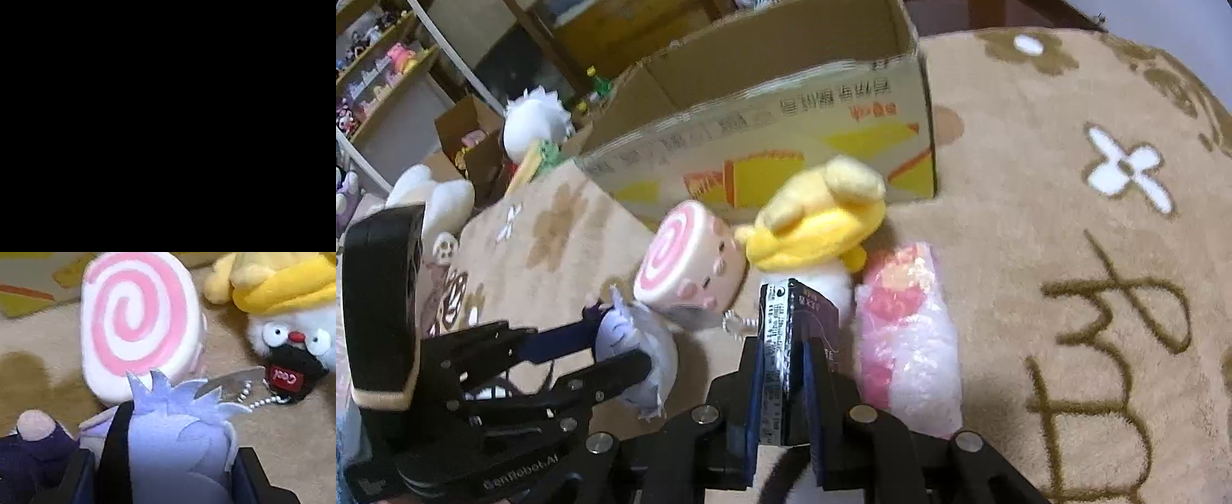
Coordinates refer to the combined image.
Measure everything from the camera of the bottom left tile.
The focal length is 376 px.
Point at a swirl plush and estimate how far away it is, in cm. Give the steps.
Position in the image: (140, 319)
Endpoints: (79, 327), (205, 317)
Apparent size = sqrt((205 - 79)^2 + (327 - 317)^2) = 126 px
Physical size: about 5.6 cm
Distance from the camera = focal length * physical size / apparent size = 376 * 5.6 / 126 = 16.7 cm
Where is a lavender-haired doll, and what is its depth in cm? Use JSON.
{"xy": [164, 452], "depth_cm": 11.2}
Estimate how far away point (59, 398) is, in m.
0.196
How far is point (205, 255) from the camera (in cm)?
21.9
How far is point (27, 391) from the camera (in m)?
0.197
